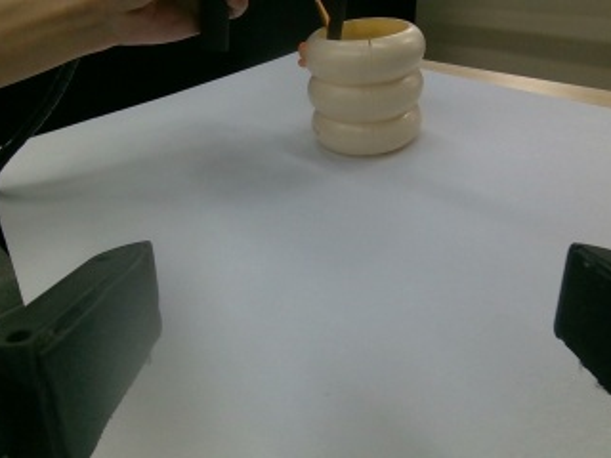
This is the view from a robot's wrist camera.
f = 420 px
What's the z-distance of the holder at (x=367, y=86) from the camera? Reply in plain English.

Maybe 33.0 centimetres.

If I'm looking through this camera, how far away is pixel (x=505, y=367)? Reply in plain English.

About 19.0 centimetres.

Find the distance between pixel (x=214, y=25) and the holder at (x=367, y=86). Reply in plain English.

Best guess: 13.4 centimetres.

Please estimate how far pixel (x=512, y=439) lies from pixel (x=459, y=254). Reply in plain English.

~11.5 centimetres

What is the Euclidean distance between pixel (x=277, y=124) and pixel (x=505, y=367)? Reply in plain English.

I get 34.2 centimetres.

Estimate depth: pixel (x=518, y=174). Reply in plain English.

Maybe 31.6 centimetres.

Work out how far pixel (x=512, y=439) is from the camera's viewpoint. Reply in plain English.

That's 16.4 centimetres.

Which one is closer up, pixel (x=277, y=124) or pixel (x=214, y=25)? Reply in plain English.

Pixel (x=214, y=25) is nearer.

